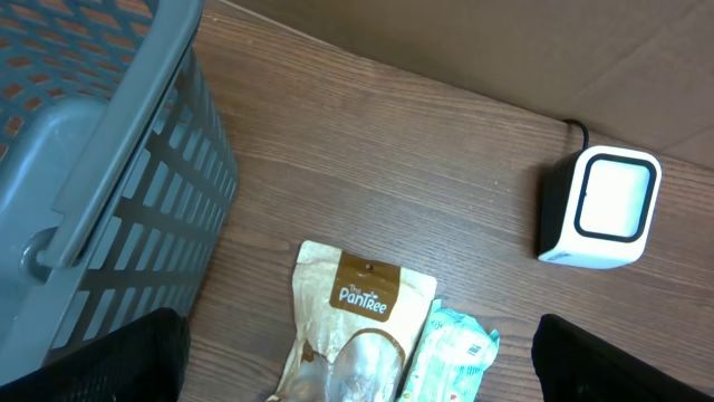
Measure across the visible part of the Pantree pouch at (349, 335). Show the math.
Physical size ≈ 12.2 cm
Opposite edges: (296, 322), (411, 351)
Apparent size = √((411 − 296)² + (351 − 322)²) = 119 px
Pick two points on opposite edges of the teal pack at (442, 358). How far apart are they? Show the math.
Physical size ≈ 7.6 cm
Opposite edges: (416, 349), (483, 373)
Apparent size = √((483 − 416)² + (373 − 349)²) = 71 px
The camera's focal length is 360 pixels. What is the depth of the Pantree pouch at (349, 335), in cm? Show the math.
Depth = focal length × physical size ÷ apparent size = 360 × 12.2 ÷ 119 = 36.9 cm
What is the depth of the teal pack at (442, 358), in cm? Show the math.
Depth = focal length × physical size ÷ apparent size = 360 × 7.6 ÷ 71 = 38.5 cm
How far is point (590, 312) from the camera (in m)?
0.411
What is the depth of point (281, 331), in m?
0.387
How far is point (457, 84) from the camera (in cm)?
46.2
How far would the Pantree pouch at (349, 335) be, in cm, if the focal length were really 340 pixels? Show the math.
Depth = focal length × physical size ÷ apparent size = 340 × 12.2 ÷ 119 = 34.9 cm
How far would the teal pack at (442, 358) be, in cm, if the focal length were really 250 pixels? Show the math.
Depth = focal length × physical size ÷ apparent size = 250 × 7.6 ÷ 71 = 26.8 cm
